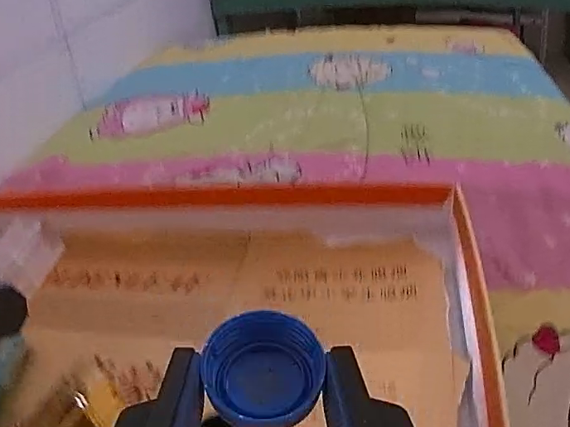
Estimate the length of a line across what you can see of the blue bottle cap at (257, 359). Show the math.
Physical span ≈ 3.0 cm
Edges: (233, 317), (295, 423)
Apparent span = √((295 - 233)² + (423 - 317)²) = 123 px
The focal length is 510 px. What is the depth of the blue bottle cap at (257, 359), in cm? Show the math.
Distance = focal length × physical span / apparent span = 510 × 3.0 / 123 = 12.4 cm
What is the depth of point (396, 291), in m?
0.234
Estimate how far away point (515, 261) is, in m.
0.246
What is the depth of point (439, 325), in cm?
21.0
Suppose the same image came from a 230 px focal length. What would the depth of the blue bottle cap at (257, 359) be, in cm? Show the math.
Distance = focal length × physical span / apparent span = 230 × 3.0 / 123 = 5.6 cm
